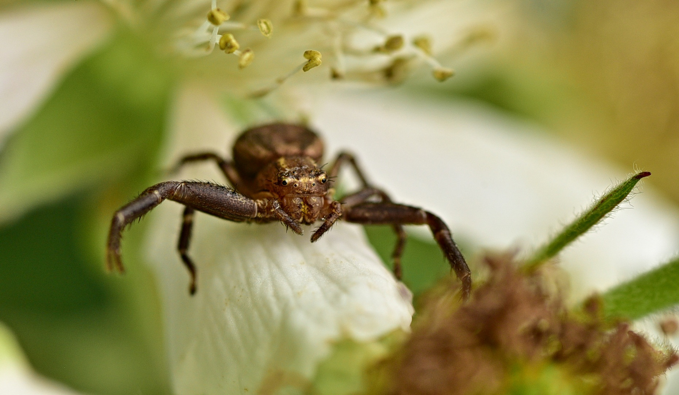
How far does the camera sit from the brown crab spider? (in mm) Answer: 42
